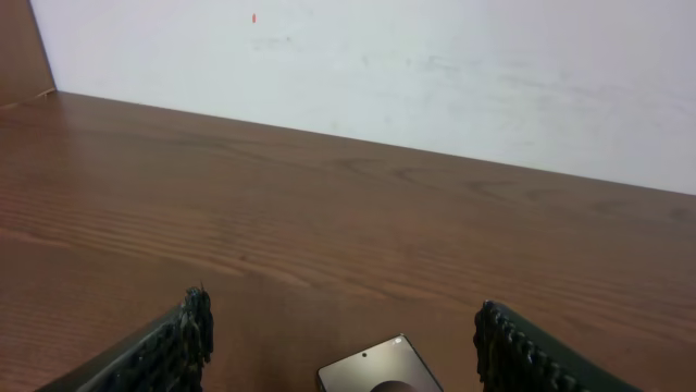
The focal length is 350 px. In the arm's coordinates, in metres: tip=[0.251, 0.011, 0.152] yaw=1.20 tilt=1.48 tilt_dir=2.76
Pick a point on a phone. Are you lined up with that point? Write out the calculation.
Phone: pixel (385, 369)
Spot straight below the gripper: below the picture
Gap right in the picture ≈ 0.048 m
Gap up in the picture ≈ 0.085 m
Picture right, in the arm's axes = (cos(yaw), sin(yaw)) = (cos(1.20), sin(1.20)) = (0.362, 0.932)
Picture up, in the arm's axes = (-sin(yaw), cos(yaw)) = (-0.932, 0.362)
Move = gap right * picture right + gap up * picture up = 0.048 * (0.362, 0.932) + 0.085 * (-0.932, 0.362) = (-0.062, 0.076) m
New position = tip + move = (0.251, 0.011) + (-0.062, 0.076) = (0.189, 0.087) m
Length of the move = sqrt((-0.062)^2 + 0.076^2) = 0.098 m
Lined up (within 0.02 m)? 0.098 >= 0.02, so no
